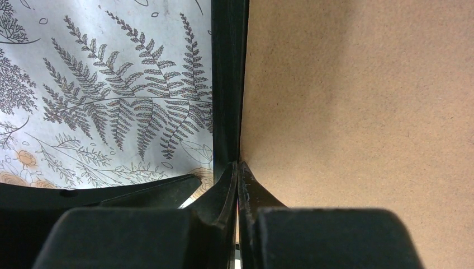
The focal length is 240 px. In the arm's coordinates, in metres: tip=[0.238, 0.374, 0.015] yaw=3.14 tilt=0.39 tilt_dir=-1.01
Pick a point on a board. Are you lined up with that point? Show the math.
Board: pixel (358, 101)
Spot straight below the gripper: (239, 162)
Gap right in the picture ≈ 0.059 m
Gap up in the picture ≈ 0.047 m
Picture right, in the arm's axes = (cos(yaw), sin(yaw)) = (cos(3.14), sin(3.14)) = (-1.000, 0.002)
Picture up, in the arm's axes = (-sin(yaw), cos(yaw)) = (-0.002, -1.000)
Move = gap right × picture right + gap up × picture up = 0.059 × (-1.000, 0.002) + 0.047 × (-0.002, -1.000) = (-0.059, -0.047) m
Target = tip + move = (0.238, 0.374) + (-0.059, -0.047) = (0.179, 0.327) m
Length of the move = √((-0.059)² + (-0.047)²) = 0.075 m
Lined up (within 0.02 m)? 0.075 ≥ 0.02, so no
